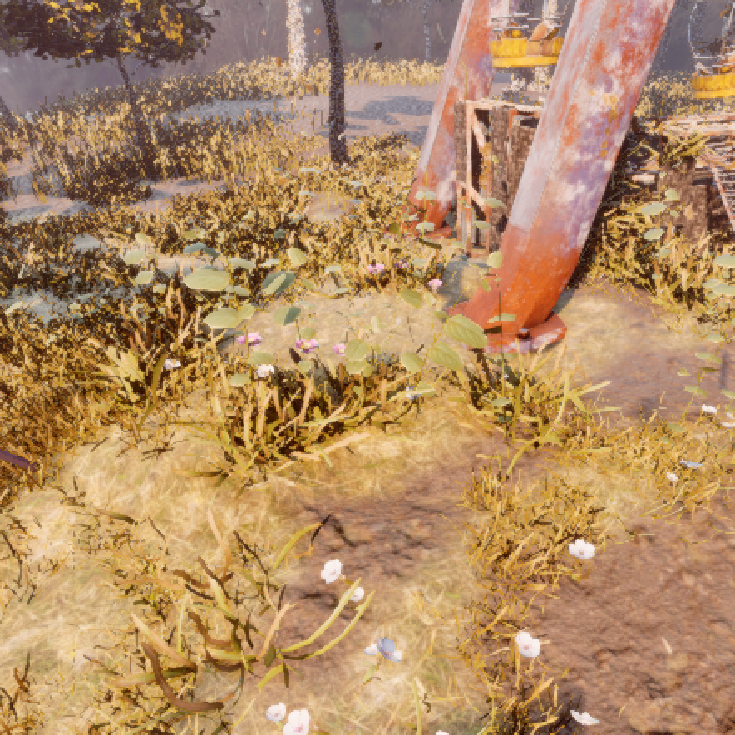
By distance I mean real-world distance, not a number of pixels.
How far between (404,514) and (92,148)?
29.6m

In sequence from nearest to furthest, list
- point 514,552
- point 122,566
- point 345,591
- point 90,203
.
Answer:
point 345,591 → point 514,552 → point 122,566 → point 90,203

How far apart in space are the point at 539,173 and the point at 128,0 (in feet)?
77.8

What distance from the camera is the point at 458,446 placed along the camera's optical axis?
8.01m

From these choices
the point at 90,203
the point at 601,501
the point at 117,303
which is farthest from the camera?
the point at 90,203

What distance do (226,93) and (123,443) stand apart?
41.6 m

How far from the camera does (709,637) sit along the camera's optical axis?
4.67m

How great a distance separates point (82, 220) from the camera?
2152 centimetres

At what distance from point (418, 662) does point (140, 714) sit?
2364 mm

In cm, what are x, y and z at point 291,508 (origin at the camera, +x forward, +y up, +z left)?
(692, -184, 94)

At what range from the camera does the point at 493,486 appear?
6.54 meters

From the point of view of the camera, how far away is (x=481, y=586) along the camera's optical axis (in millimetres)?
5320

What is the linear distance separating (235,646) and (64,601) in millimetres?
2922

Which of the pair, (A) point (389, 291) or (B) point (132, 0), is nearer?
(A) point (389, 291)

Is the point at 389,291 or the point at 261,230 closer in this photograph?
the point at 389,291

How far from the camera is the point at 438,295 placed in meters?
12.7

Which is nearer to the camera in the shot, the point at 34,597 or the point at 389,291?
the point at 34,597

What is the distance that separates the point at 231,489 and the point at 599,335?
800cm

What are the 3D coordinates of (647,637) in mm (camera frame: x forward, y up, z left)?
(4820, -2689, -2791)

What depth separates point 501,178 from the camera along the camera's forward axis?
41.3ft

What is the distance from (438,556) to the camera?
18.8 feet

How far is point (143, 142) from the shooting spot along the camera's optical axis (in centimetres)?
2962

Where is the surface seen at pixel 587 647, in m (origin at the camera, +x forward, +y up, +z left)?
(4.77, -2.73, -2.15)
